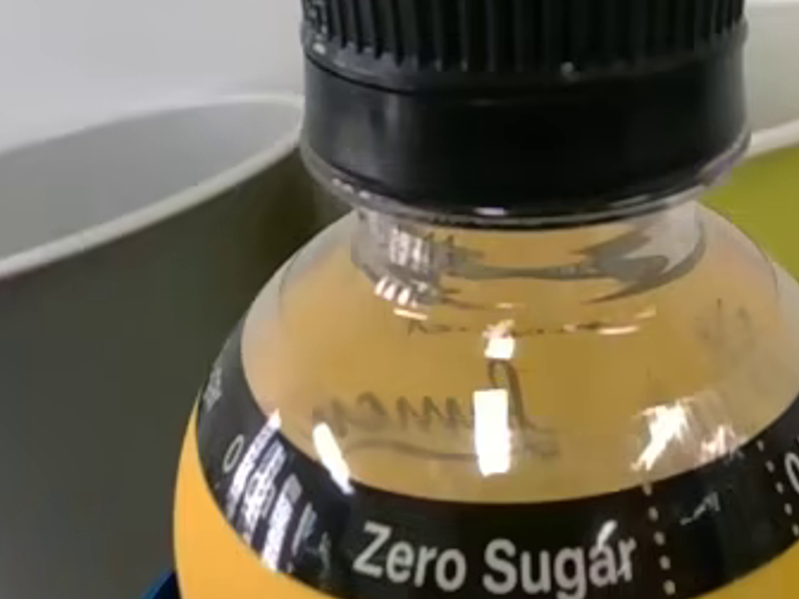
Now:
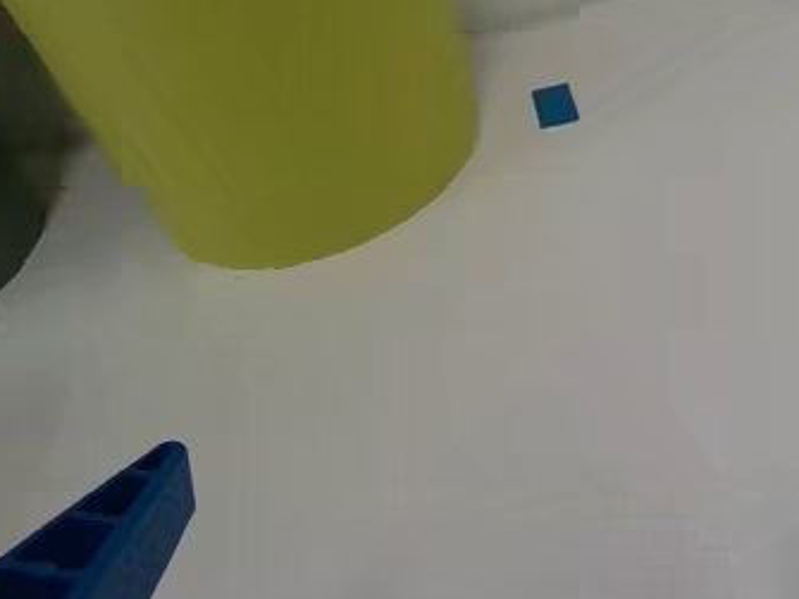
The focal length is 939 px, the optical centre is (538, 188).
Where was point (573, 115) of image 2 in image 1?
out of view
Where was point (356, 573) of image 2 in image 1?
out of view
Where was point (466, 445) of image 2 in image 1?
out of view
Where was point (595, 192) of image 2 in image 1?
out of view
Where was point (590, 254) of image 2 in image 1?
out of view
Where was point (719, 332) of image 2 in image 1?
out of view
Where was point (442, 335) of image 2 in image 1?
out of view
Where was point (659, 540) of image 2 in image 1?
out of view
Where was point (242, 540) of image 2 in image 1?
out of view
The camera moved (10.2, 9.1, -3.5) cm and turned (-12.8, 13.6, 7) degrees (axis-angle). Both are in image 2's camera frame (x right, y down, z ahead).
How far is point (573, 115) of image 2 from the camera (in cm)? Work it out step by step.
In image 1: out of view, so can't triangulate
Depth ~ 44.1 cm
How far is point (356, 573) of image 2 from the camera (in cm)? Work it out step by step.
In image 1: out of view, so can't triangulate
Depth ~ 26.4 cm
